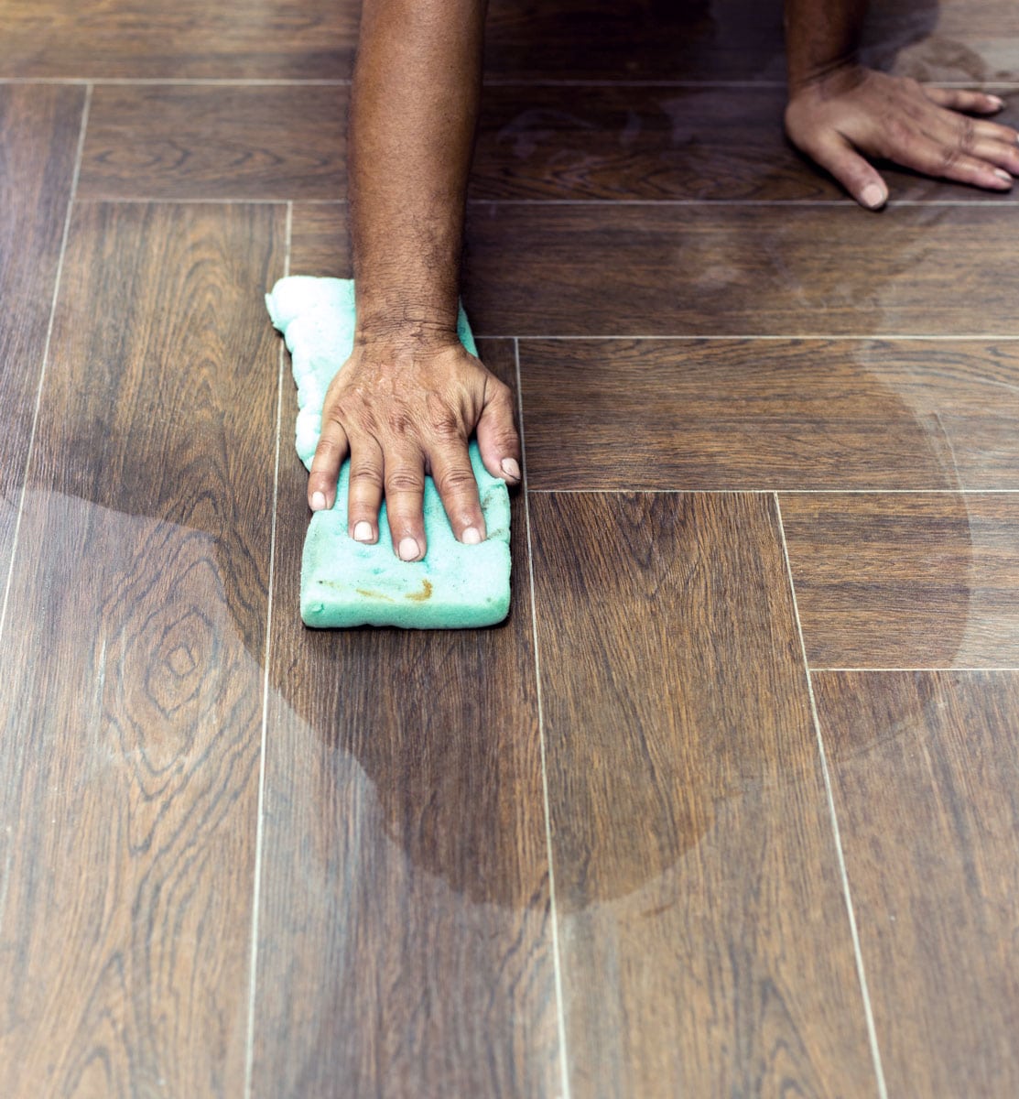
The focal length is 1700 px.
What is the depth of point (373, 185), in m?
1.338
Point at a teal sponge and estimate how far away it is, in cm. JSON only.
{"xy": [329, 542], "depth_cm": 126.1}
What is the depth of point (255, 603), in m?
1.265
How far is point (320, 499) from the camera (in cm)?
127.9
